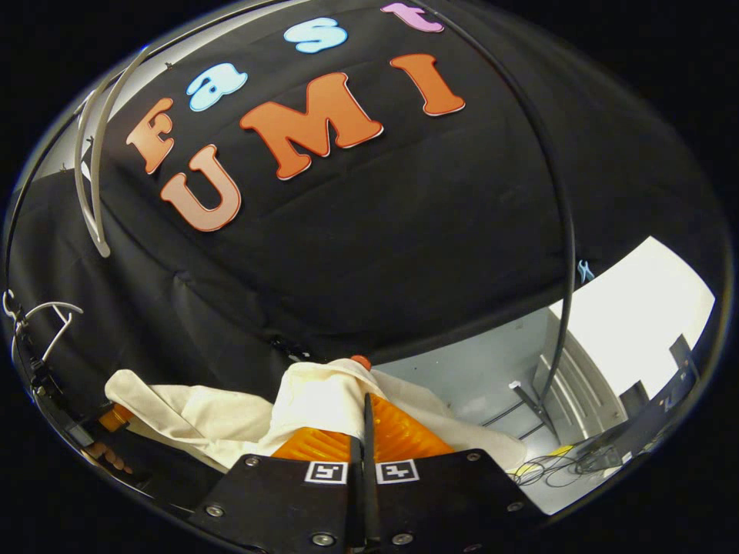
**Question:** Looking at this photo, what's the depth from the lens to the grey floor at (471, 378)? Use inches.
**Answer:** Somewhere near 38.4 in.

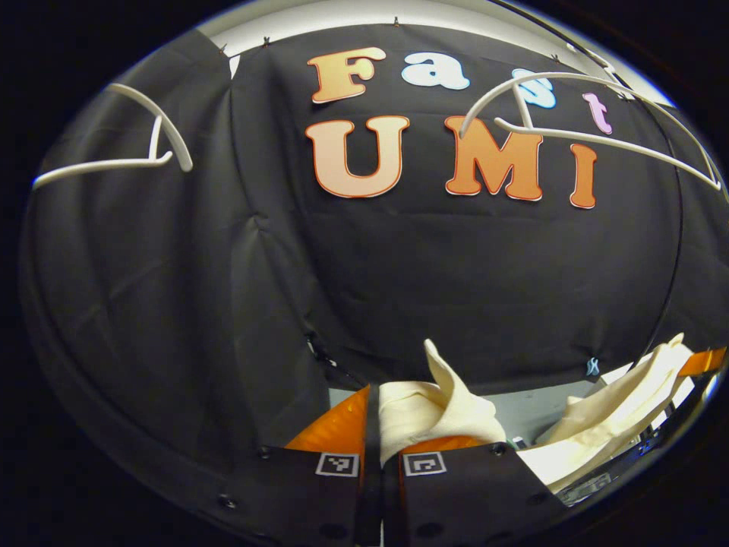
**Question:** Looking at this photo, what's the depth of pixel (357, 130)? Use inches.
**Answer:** Somewhere near 26.4 in.

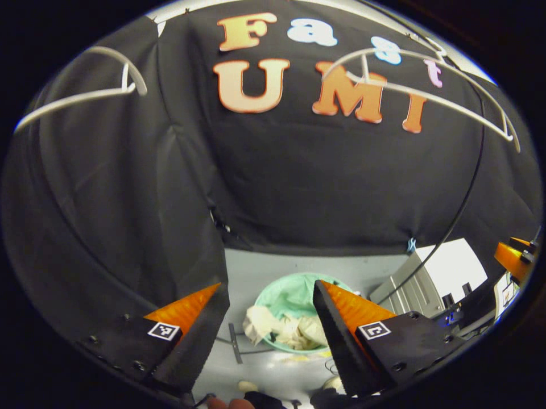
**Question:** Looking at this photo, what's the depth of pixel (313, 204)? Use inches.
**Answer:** Somewhere near 41.5 in.

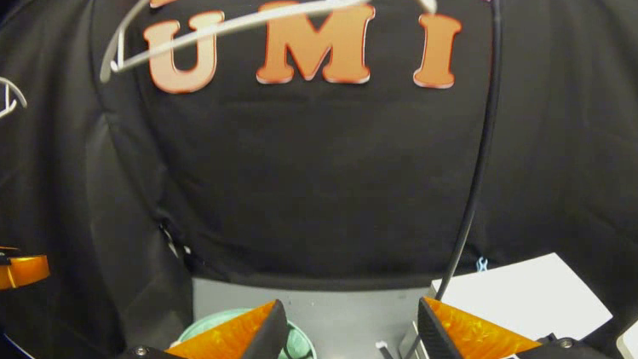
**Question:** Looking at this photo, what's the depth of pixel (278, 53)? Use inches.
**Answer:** Somewhere near 31.0 in.

